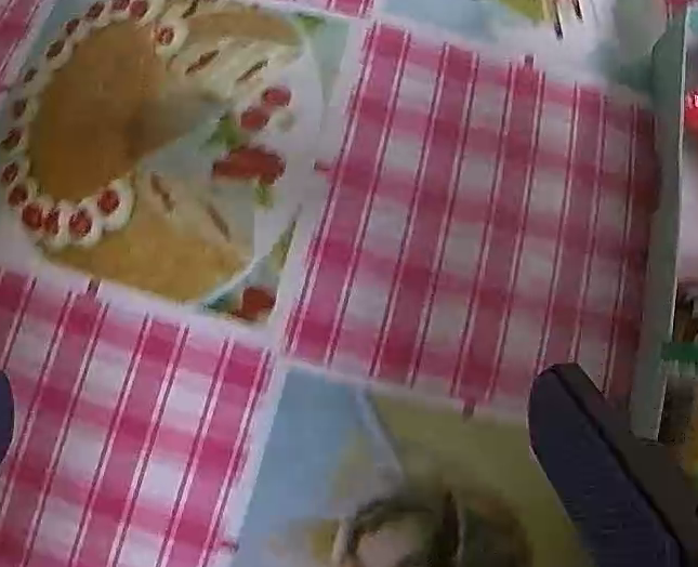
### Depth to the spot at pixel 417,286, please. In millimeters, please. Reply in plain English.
212 mm from the camera.

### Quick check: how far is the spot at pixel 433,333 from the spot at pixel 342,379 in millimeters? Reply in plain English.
Close to 32 mm.

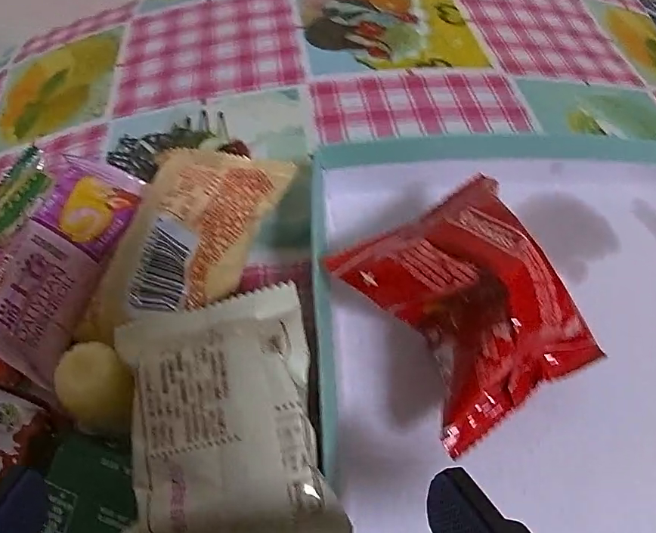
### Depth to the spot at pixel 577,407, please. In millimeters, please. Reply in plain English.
154 mm from the camera.

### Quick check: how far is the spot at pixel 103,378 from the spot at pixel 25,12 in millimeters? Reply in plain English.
Close to 394 mm.

